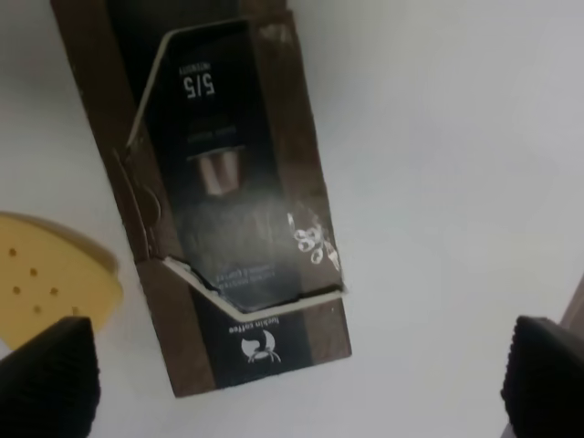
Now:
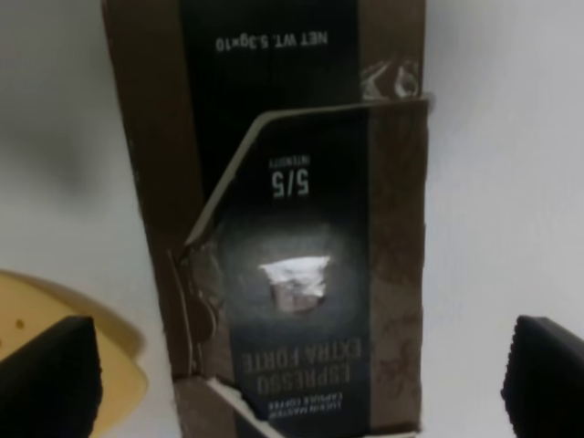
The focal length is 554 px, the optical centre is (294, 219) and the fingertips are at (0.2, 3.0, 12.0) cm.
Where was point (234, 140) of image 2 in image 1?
[149, 54]
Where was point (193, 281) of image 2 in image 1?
[137, 174]
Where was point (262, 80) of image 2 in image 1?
[163, 6]
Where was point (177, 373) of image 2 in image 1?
[138, 258]
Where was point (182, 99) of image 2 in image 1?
[106, 26]
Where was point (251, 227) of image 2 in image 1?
[175, 125]
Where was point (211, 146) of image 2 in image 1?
[133, 61]
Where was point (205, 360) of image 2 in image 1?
[158, 242]
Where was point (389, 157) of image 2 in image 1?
[270, 58]
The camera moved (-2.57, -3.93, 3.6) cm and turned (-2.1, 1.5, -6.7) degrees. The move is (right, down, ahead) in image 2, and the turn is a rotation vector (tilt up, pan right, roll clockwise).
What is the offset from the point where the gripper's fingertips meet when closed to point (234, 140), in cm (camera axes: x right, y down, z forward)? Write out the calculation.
In image 1: (149, 54)
Lens distortion: small
With the camera's turn undone = (149, 54) rotated by (2.1, -1.5, 6.7) degrees = (153, 13)
Parallax in y = 13 - 140 = -127 px
Pixels from centre = 13 - 219 = -206 px
Depth = (focal length * move down - pixels from centre * move ahead) / parallax = (554 * (-3.93) - (-206) * 3.6) / (-127) = (-2177.22 - (-741.6)) / (-127) = -1435.62 / (-127) = 11.3 cm
Right of the camera = (x - centre x) * depth / focal length = (234 - 294) * 11.3 / 554 = -1.2 cm
Down from the camera = (y - centre y) * depth / focal length = (140 - 219) * 11.3 / 554 = -1.6 cm
From the fingertips = (right, down, depth) - fingertips = (-1.2, -1.6, 11.3) - (0.2, 3.0, 12.0) = (-1.4, -4.6, -0.7) cm
Between the fingers? no
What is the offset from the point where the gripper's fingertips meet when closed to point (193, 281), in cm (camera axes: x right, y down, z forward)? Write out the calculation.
In image 1: (137, 174)
Lens distortion: small
With the camera's turn undone = (137, 174) rotated by (2.1, -1.5, 6.7) degrees = (128, 134)
Parallax in y = 134 - 281 = -147 px
Pixels from centre = 134 - 219 = -85 px
Depth = (focal length * move down - pixels from centre * move ahead) / parallax = (554 * (-3.93) - (-85) * 3.6) / (-147) = (-2177.22 - (-306)) / (-147) = -1871.22 / (-147) = 12.7 cm
Right of the camera = (x - centre x) * depth / focal length = (193 - 294) * 12.7 / 554 = -2.3 cm
Down from the camera = (y - centre y) * depth / focal length = (281 - 219) * 12.7 / 554 = 1.4 cm
From the fingertips = (right, down, depth) - fingertips = (-2.3, 1.4, 12.7) - (0.2, 3.0, 12.0) = (-2.5, -1.6, 0.7) cm
Between the fingers? maybe
